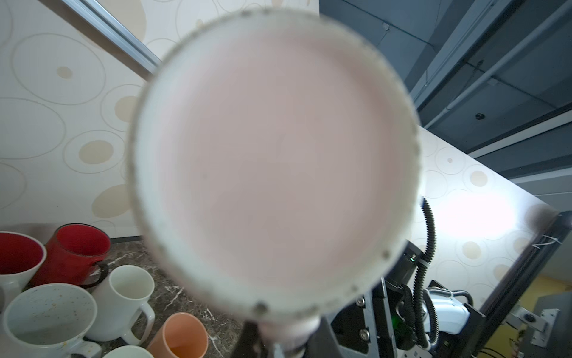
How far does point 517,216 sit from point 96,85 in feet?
4.084

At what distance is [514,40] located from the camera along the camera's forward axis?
1984 millimetres

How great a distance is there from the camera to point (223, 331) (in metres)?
0.555

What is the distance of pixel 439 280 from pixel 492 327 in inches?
6.89

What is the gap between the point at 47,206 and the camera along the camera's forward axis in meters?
0.405

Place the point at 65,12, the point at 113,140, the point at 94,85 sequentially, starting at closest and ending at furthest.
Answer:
the point at 65,12 < the point at 94,85 < the point at 113,140

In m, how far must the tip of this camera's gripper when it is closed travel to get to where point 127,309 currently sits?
0.413

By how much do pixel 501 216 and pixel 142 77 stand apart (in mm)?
1157

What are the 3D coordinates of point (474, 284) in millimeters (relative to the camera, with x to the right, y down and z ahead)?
(680, 351, 711)

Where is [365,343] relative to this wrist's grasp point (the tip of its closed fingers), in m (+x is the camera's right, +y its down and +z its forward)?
(0.066, 0.071, 0.065)

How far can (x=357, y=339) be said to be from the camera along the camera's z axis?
0.530ft

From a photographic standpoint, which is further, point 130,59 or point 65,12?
point 130,59

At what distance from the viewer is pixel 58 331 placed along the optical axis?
0.301m

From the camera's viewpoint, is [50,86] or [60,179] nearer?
[50,86]

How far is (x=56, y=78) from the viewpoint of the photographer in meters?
0.312

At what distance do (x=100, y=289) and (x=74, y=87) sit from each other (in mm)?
325

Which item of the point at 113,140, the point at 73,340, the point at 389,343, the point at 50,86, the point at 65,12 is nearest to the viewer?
the point at 389,343

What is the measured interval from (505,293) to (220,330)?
924 mm

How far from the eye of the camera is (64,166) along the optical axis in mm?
390

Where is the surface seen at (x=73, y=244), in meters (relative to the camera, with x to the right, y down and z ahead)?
(-0.417, 0.120, 0.396)

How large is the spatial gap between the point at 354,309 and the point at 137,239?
2.260 feet

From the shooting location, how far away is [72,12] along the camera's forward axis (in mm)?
280

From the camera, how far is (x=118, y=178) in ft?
1.620

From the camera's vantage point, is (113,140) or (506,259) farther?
(506,259)

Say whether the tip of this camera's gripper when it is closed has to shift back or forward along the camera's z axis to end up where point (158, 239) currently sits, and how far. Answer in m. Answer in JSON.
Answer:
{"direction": "back", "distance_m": 0.046}

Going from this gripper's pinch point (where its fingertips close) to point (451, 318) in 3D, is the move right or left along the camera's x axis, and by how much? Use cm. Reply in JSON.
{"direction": "right", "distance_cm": 31.1}

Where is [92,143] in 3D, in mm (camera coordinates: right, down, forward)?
(-388, -68, 404)
